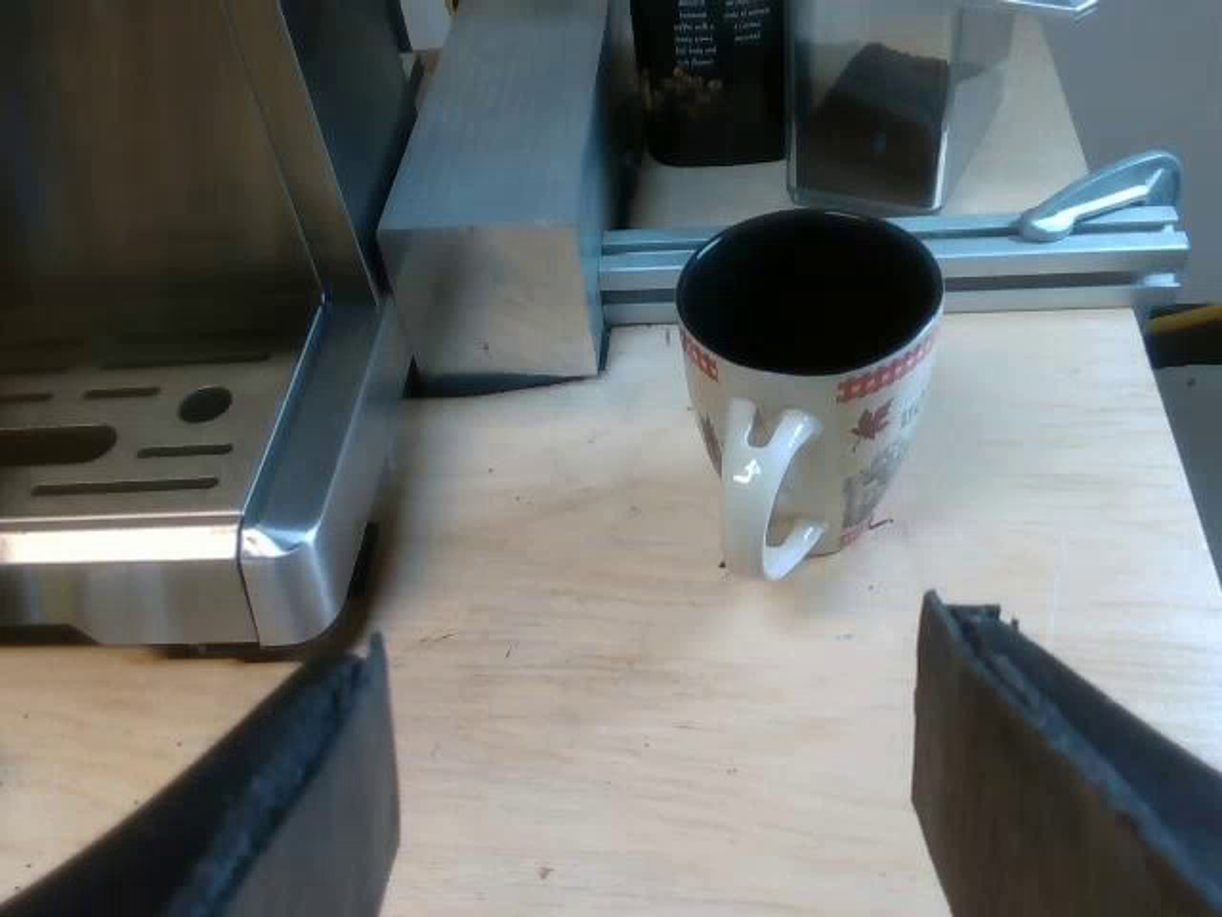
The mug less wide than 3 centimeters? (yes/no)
No

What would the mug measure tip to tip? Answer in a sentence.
I'd put the mug at 11.5 centimeters.

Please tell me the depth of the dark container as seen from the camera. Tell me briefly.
About 56.2 centimeters.

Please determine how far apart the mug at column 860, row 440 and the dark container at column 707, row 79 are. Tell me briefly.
approx 27.2 centimeters

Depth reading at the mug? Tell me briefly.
About 36.0 centimeters.

